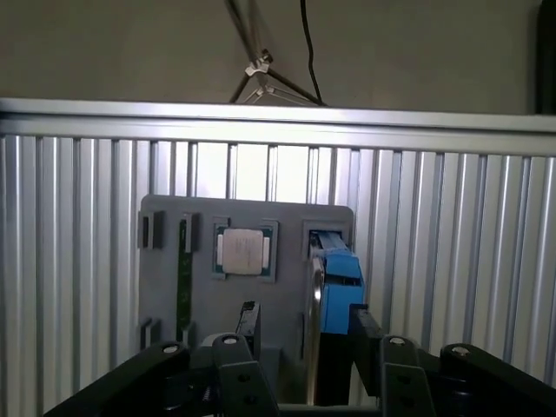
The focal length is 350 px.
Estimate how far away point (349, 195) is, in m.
0.330
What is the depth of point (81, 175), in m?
0.342
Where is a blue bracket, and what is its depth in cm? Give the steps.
Position in the image: (344, 284)
Endpoints: (324, 283), (362, 280)
Size in pixels = √((362 − 324)² + (283 − 280)²) = 38 px
Real size ≈ 2.1 cm
Depth = focal length × real size ÷ size in pixels = 350 × 2.1 ÷ 38 = 19.3 cm
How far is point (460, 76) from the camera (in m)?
1.095
